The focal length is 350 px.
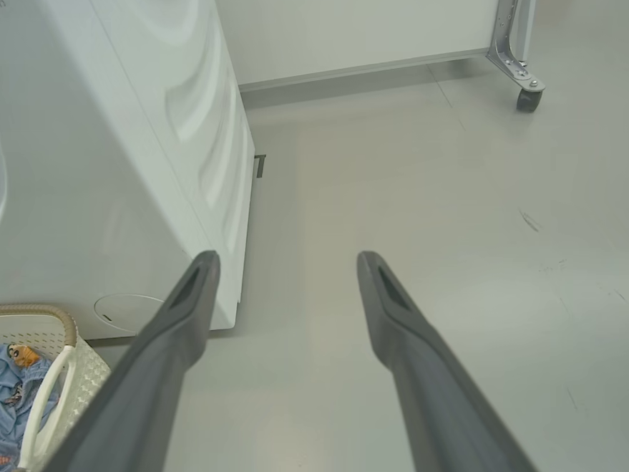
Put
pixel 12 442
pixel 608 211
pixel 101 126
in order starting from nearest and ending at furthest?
pixel 101 126
pixel 12 442
pixel 608 211

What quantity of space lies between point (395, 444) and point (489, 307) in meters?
0.236

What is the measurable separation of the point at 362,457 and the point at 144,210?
0.367m

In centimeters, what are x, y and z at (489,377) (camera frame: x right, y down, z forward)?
(21.5, 17.6, 44.9)

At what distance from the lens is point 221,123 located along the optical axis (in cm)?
56.7

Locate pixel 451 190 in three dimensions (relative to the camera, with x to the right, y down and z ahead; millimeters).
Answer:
(256, -86, 705)

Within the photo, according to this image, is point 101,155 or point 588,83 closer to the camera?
point 101,155

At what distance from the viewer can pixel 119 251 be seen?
350 millimetres

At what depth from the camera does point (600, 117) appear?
2.652ft

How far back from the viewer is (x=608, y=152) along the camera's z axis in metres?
0.723

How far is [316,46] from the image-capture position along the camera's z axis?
87.4cm

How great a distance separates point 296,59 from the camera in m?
0.888

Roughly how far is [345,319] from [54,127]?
42.8 centimetres

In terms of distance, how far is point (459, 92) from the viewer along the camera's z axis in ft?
3.170

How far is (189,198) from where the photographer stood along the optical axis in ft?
1.247

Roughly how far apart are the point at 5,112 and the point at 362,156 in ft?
2.267

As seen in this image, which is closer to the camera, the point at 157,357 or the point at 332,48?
the point at 157,357

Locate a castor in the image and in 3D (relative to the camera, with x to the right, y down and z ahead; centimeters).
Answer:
(528, 98), at (46.7, -30.3, 83.6)
